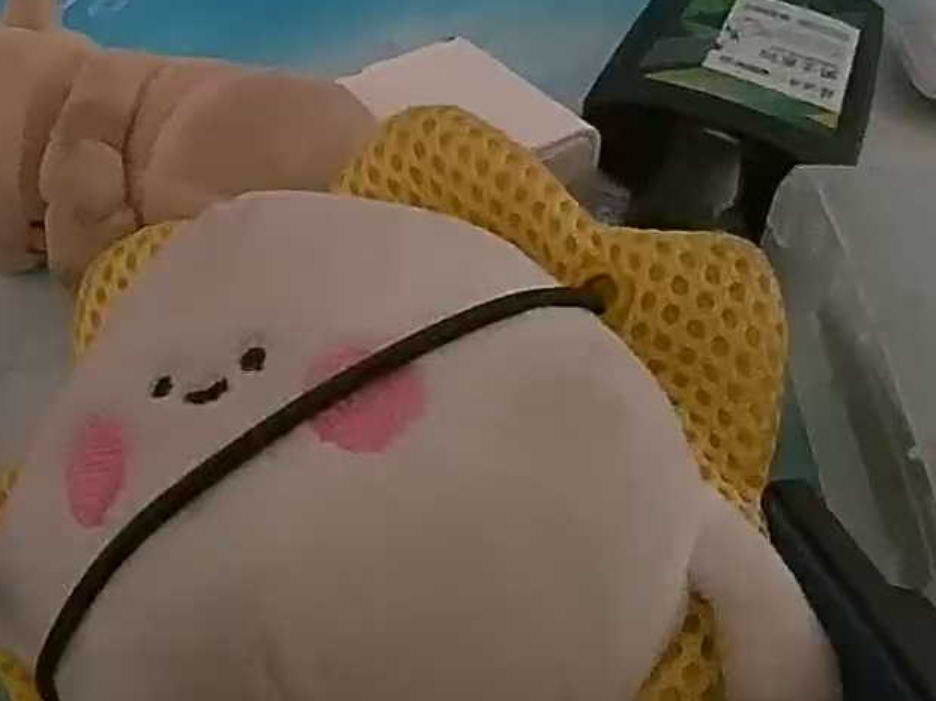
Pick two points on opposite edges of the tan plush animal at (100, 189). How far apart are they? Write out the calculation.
Real size ≈ 4.4 cm
Edges: (72, 277), (144, 52)
Apparent size = √((144 - 72)² + (277 - 52)²) = 236 px
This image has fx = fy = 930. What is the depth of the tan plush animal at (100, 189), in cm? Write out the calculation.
Distance = focal length × real size / apparent size = 930 × 4.4 / 236 = 17.3 cm
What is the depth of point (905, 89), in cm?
21.8
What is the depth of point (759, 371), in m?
0.105
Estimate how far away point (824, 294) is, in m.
0.138
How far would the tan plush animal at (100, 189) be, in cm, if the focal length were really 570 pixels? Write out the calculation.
Distance = focal length × real size / apparent size = 570 × 4.4 / 236 = 10.6 cm
